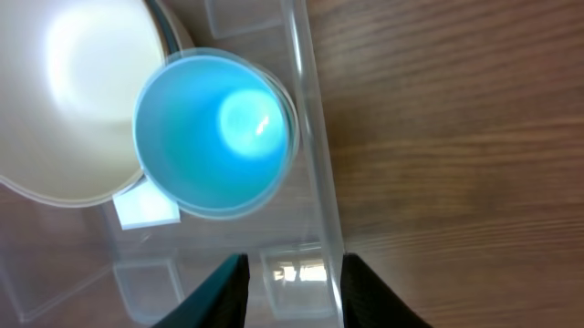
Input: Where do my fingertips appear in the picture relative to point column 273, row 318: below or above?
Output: Above
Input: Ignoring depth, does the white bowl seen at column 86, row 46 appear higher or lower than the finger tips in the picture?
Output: Higher
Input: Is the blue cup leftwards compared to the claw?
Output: Yep
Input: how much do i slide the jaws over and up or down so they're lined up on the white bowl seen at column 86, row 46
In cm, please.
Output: Left by 17.1 centimetres, up by 5.8 centimetres
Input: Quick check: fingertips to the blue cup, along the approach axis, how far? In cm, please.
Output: 13.2 centimetres
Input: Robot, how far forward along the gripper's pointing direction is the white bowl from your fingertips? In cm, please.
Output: 19.0 centimetres
